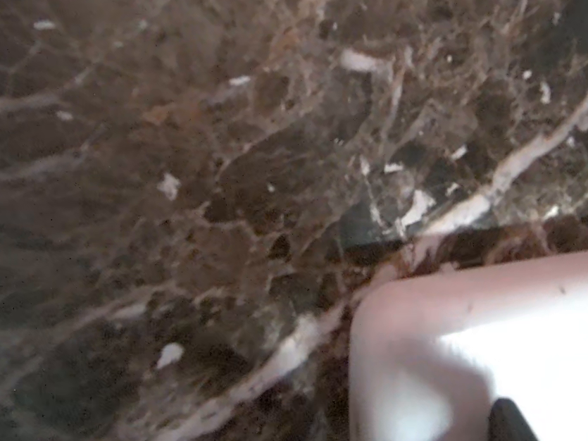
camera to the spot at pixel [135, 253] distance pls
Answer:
About 9.9cm
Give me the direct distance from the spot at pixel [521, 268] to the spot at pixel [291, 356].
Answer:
About 5.3cm
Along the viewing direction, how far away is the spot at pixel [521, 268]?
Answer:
About 9.8cm
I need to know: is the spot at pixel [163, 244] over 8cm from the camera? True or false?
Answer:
True
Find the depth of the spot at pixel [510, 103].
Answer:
About 10.0cm
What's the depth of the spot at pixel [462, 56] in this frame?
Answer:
About 9.6cm
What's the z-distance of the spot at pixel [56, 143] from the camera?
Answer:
About 9.3cm
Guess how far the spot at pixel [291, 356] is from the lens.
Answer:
About 10.8cm
